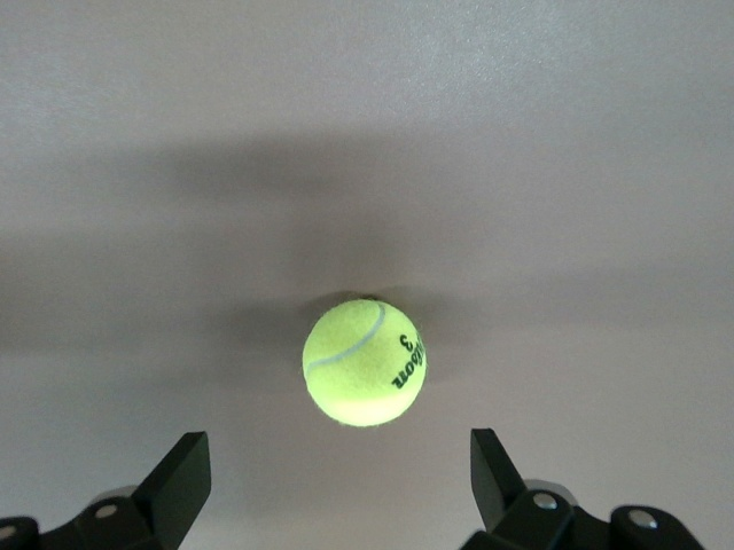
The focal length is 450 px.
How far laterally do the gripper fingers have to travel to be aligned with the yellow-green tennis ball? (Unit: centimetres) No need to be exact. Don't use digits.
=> Right one centimetre.
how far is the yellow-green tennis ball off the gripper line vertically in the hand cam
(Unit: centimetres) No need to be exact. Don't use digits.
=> Up one centimetre.
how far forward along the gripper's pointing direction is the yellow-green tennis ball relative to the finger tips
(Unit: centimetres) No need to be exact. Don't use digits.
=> Six centimetres.
